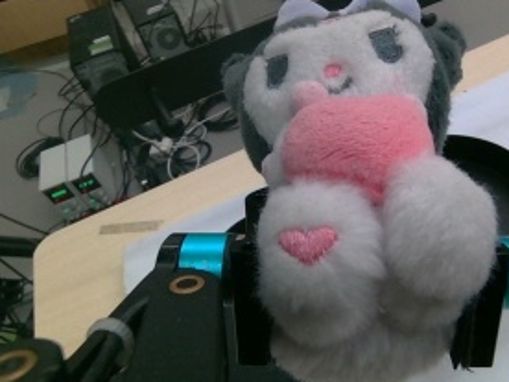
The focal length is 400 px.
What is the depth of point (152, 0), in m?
1.503
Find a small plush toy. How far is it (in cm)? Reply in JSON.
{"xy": [377, 229], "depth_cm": 6.5}
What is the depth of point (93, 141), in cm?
130.5
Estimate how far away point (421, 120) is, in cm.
7.4
